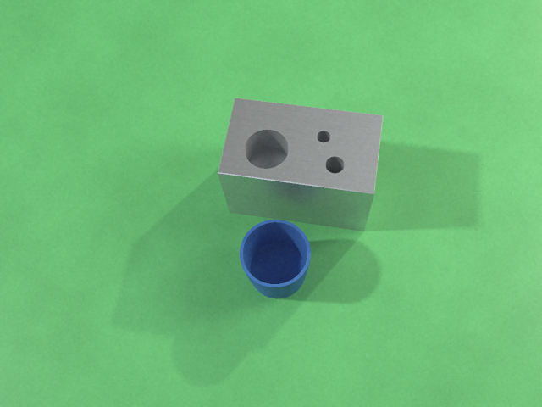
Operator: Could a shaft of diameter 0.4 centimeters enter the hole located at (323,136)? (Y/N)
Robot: Y.
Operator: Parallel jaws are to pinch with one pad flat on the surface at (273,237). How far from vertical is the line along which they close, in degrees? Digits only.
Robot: 85
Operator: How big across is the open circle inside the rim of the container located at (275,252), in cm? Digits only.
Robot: 3.7
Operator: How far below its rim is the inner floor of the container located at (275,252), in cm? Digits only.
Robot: 2.9
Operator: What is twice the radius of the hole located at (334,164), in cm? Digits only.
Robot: 1.1
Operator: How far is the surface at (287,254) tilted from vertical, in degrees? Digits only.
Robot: 90
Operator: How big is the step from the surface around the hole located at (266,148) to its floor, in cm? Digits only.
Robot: 2.2
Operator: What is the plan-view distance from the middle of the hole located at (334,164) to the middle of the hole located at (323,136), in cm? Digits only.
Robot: 1.9
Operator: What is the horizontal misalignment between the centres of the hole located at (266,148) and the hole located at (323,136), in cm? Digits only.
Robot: 3.4
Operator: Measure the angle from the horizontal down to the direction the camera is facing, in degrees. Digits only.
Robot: 67
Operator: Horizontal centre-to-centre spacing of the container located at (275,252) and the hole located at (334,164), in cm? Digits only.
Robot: 5.6
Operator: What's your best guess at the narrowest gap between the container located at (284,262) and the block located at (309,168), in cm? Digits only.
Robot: 1.4
